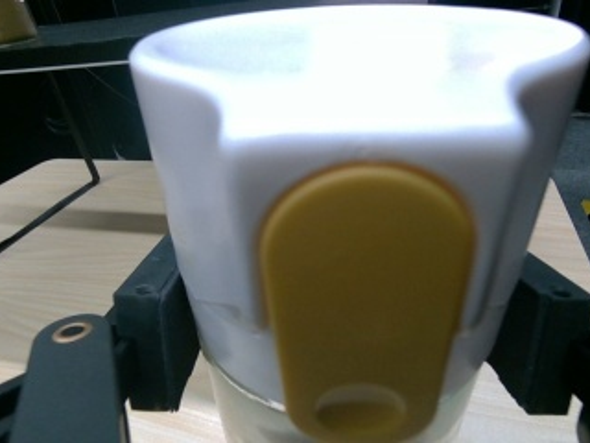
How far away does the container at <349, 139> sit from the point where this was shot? 1.7 in
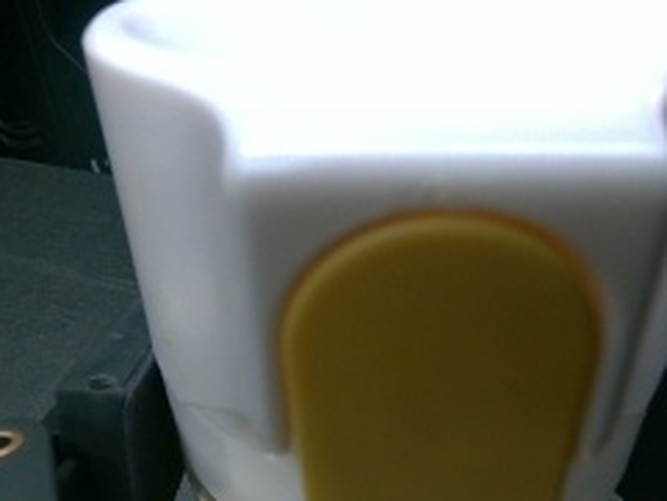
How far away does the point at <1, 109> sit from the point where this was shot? 62.0 in
